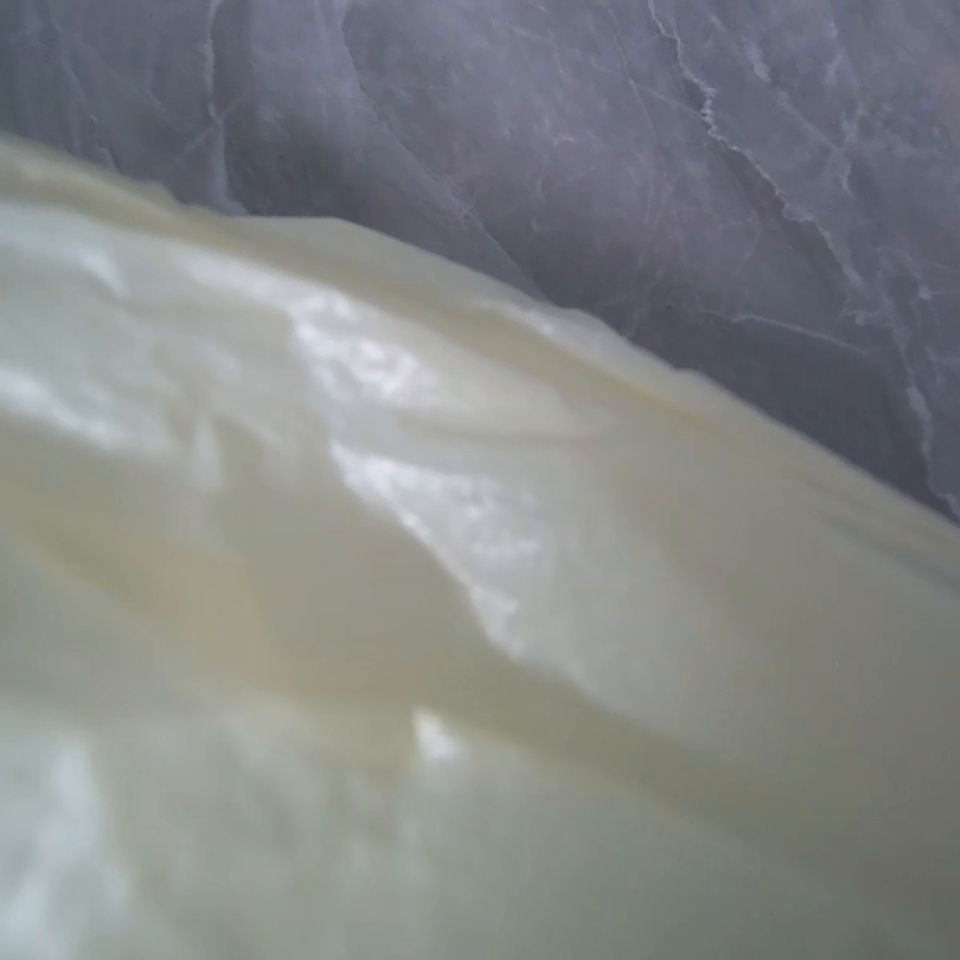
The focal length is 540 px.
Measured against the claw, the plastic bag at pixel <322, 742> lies left.
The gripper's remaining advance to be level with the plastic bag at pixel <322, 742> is 0.7 inches.
